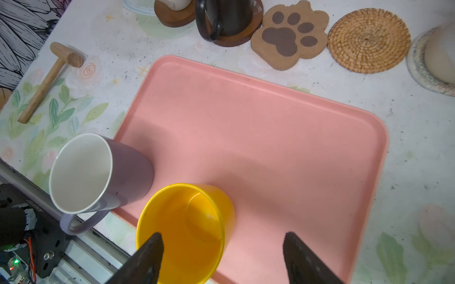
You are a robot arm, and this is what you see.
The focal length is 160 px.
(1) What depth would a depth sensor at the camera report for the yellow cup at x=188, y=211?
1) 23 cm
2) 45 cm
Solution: 1) 23 cm
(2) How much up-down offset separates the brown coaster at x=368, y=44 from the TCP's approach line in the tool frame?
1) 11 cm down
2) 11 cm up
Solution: 2) 11 cm up
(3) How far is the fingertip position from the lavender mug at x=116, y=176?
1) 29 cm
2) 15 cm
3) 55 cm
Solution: 2) 15 cm
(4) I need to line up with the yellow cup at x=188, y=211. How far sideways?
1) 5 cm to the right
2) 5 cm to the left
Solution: 2) 5 cm to the left
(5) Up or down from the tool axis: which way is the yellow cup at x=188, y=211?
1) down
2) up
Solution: 1) down
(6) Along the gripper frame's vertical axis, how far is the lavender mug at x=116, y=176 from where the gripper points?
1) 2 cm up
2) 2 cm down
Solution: 2) 2 cm down
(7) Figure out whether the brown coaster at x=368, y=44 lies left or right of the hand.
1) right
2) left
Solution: 1) right
